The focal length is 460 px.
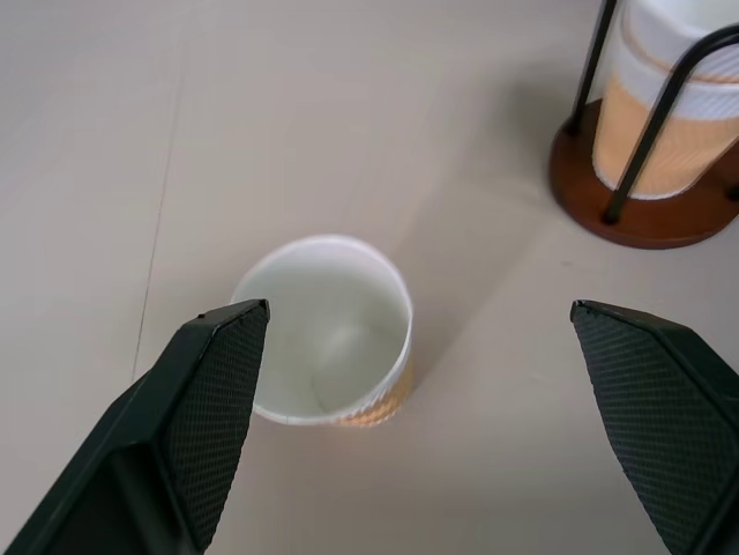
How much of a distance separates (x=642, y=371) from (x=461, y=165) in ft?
0.751

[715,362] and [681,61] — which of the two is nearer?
[715,362]

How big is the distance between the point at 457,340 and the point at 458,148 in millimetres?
127

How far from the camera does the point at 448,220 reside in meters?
0.277

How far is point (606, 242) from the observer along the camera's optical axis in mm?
252

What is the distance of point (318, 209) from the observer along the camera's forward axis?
0.298m

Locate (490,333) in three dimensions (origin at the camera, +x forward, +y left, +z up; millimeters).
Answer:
(245, -65, -29)

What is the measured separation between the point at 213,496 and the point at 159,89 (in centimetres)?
39.5

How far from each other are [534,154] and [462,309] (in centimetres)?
11.1

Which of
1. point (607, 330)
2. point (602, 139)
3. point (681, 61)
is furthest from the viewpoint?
point (602, 139)

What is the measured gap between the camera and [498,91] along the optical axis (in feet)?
1.002

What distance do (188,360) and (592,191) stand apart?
0.831ft

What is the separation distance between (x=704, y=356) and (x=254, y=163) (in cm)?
30.2

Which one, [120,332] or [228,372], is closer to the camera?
[228,372]

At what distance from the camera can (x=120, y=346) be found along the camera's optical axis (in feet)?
0.937

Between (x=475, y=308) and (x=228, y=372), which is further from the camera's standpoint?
(x=475, y=308)

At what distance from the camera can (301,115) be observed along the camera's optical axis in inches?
13.12

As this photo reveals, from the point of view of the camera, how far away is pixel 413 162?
29.7 cm

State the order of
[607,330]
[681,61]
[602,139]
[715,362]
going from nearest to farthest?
[715,362] → [607,330] → [681,61] → [602,139]

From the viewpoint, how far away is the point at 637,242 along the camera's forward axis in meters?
0.243

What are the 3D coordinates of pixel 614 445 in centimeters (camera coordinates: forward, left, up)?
(8.7, -4.7, -3.2)

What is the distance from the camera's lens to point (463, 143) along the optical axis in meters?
0.295

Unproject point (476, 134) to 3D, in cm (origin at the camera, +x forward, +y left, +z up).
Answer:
(29.6, -6.9, 9.4)
